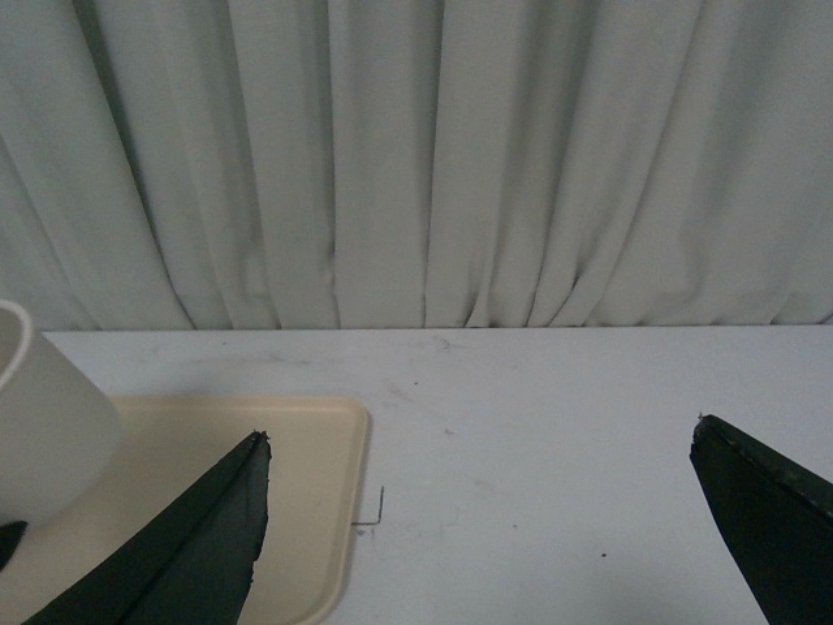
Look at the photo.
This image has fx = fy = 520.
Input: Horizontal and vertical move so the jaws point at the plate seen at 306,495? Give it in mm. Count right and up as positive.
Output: -97, -261
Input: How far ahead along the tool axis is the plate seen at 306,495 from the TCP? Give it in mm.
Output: 212
